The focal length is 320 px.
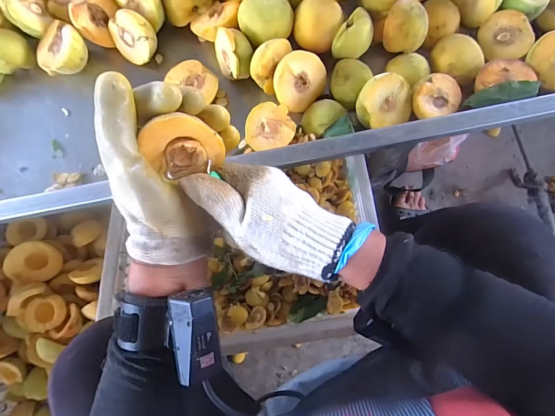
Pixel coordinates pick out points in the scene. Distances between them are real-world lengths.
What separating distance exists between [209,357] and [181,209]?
0.117 meters

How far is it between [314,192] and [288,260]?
390mm

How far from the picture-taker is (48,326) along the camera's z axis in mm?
626

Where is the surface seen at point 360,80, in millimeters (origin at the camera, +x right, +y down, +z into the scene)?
(101, -153, 376)

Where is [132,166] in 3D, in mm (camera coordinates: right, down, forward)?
(-99, -29, 236)

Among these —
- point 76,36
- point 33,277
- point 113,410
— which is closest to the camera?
point 113,410

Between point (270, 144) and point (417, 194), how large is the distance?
1.632 feet

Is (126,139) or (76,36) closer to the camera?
(126,139)

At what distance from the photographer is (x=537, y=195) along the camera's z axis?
27.45 inches

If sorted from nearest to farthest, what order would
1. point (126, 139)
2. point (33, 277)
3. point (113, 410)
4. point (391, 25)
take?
point (126, 139), point (113, 410), point (391, 25), point (33, 277)

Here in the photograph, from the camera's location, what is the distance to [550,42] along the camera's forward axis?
344 mm

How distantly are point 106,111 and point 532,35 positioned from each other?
1.515ft

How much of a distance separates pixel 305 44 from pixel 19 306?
25.77 inches

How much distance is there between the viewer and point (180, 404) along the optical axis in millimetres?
273

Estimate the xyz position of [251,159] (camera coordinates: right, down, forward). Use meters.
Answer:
(-0.026, -0.052, 0.351)

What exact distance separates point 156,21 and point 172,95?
0.866 feet

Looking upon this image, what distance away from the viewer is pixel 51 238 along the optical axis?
70.6cm

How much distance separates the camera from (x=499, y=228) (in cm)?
30.6

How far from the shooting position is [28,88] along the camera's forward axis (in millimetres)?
468

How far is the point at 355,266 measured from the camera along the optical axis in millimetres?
237

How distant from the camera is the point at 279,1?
0.371 meters

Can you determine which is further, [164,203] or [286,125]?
[286,125]

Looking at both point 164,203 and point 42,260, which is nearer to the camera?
point 164,203
